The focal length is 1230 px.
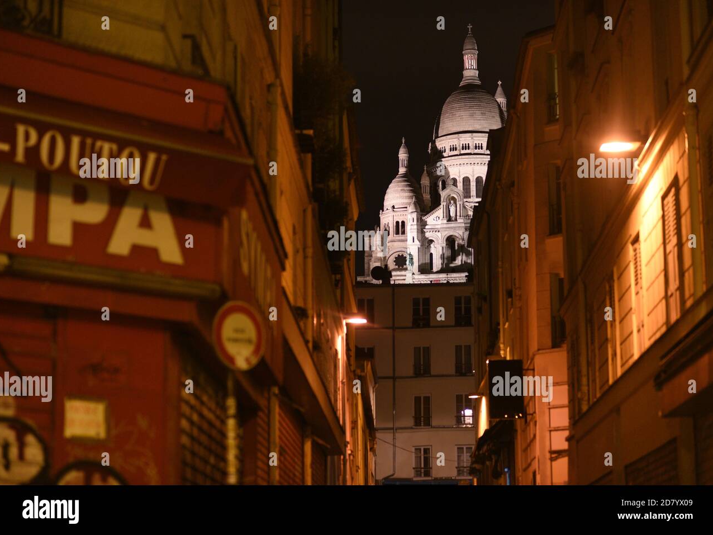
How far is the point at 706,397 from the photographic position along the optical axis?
14.6 meters

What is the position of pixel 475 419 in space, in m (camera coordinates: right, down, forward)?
(6.33, 8.07, 65.06)

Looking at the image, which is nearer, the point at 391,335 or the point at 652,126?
the point at 652,126

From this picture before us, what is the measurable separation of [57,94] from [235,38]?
426cm

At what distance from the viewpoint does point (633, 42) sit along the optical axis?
68.6ft

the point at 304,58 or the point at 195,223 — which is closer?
the point at 195,223

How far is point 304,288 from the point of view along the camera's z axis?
21.7 m

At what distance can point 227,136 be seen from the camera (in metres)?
10.6

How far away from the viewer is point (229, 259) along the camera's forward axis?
33.7ft

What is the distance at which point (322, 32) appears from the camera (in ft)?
99.2

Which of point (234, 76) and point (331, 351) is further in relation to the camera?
point (331, 351)

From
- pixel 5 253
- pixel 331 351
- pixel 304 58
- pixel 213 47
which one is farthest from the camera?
pixel 331 351

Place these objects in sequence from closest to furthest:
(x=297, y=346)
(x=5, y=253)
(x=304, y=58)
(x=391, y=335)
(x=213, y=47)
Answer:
(x=5, y=253)
(x=213, y=47)
(x=297, y=346)
(x=304, y=58)
(x=391, y=335)

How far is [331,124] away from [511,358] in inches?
564

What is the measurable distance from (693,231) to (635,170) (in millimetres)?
4518

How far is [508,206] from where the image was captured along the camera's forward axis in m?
43.6

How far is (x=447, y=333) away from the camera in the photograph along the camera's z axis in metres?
79.4

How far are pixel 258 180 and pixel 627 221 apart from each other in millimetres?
9879

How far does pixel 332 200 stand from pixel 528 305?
27.9ft

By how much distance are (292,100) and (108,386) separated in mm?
14180

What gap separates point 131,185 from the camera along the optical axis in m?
9.04

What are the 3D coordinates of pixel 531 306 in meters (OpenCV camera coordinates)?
(4.88, 1.07, 34.12)

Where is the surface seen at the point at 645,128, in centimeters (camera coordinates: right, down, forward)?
(460, -220, 1948)
